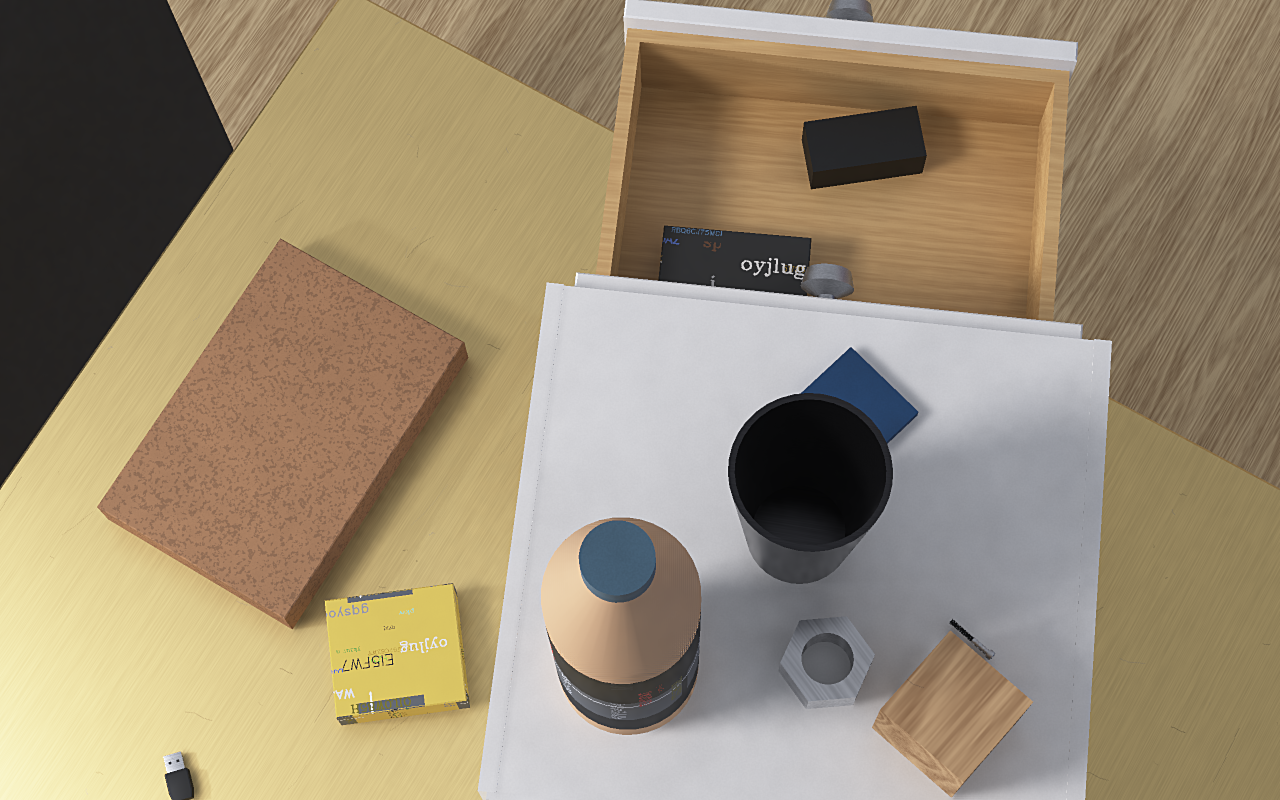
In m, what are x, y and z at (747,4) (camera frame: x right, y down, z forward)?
(0.125, -0.462, 2.746)

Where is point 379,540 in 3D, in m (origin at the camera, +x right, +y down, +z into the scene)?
(-0.177, 0.095, 1.597)

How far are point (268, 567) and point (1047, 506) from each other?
24.12 inches

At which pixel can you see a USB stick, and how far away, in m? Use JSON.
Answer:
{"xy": [178, 777], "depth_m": 1.542}

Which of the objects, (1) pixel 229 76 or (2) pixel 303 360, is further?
(1) pixel 229 76

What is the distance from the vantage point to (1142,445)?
5.280 ft

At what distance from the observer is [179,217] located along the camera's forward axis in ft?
7.484

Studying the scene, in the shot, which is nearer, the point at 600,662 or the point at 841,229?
the point at 600,662

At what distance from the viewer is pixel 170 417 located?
1.590m

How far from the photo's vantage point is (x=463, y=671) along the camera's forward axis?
1.542 metres

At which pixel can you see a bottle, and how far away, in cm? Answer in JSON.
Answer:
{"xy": [623, 623], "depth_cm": 94.1}

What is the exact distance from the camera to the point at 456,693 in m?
1.537

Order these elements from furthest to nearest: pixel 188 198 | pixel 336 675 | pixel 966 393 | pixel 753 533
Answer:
pixel 188 198, pixel 336 675, pixel 966 393, pixel 753 533

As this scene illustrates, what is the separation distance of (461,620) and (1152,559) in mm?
467

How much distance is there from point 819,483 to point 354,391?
1.782ft

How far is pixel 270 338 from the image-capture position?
5.268ft

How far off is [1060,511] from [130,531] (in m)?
0.714

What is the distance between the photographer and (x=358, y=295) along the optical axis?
161.4 cm

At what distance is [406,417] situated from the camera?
5.207ft
